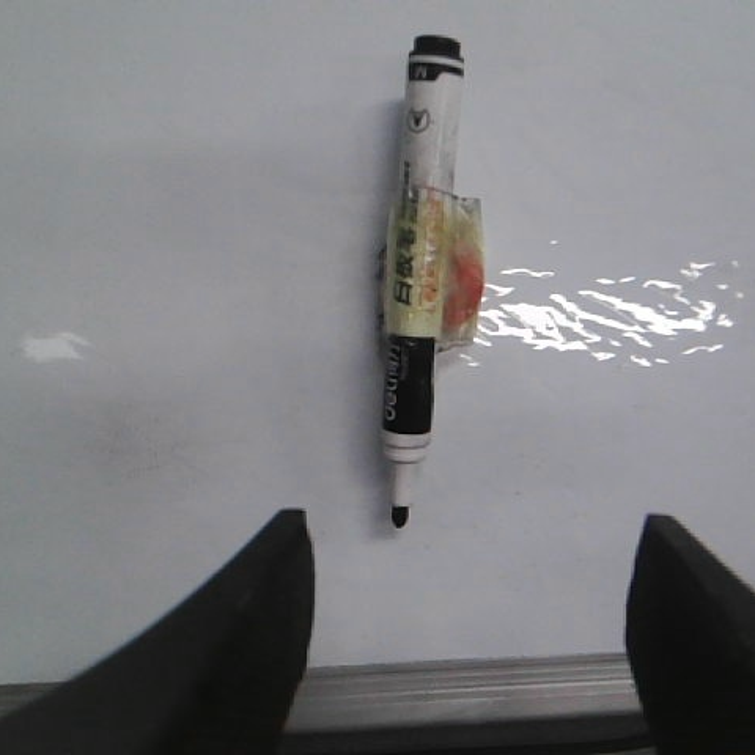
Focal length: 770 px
**Question:** How far back from the lens is the whiteboard near (x=727, y=189)?
**Answer:** 24.1 cm

**Question:** From the tips of the fingers, how far is it to the marker near (x=433, y=62)?
**Answer:** 13.6 cm

**Question:** Which way should I jog the tool to line it up with the whiteboard near (x=727, y=189), left or right?
**Answer:** right

